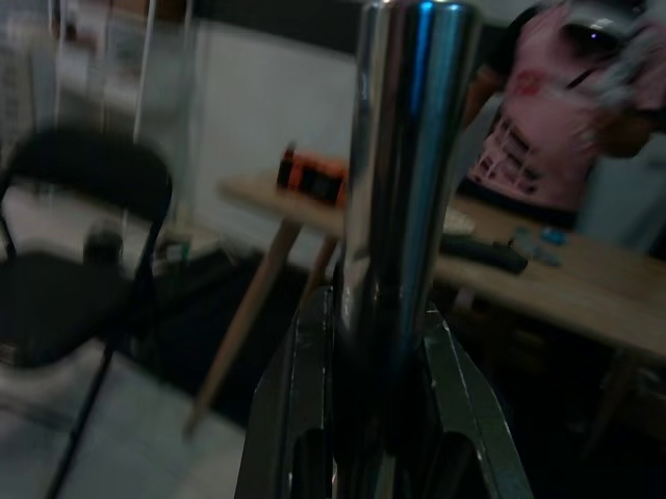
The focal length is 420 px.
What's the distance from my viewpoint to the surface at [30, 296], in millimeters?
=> 834
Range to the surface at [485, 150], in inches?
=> 46.6
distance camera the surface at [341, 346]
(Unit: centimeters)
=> 7.5
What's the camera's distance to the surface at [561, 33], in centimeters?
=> 97.1
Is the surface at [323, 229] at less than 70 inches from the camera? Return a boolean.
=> True
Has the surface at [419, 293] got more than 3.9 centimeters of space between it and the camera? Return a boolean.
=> True
